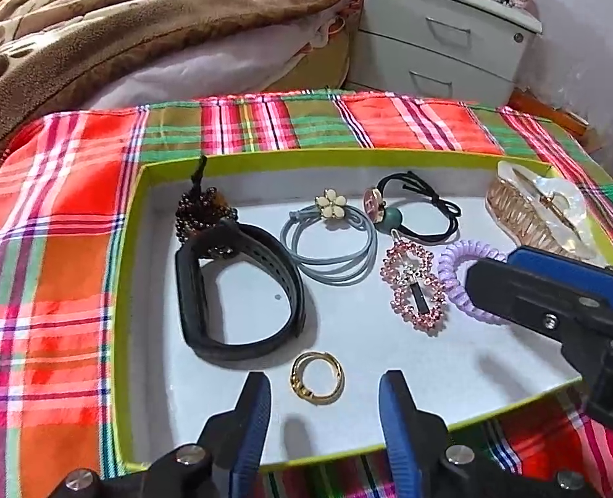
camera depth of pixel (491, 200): 22.9 cm.
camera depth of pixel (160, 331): 15.5 cm.
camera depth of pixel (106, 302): 16.2 cm.
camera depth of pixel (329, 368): 15.2 cm.
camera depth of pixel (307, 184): 21.2 cm.
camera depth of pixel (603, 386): 6.5 cm.
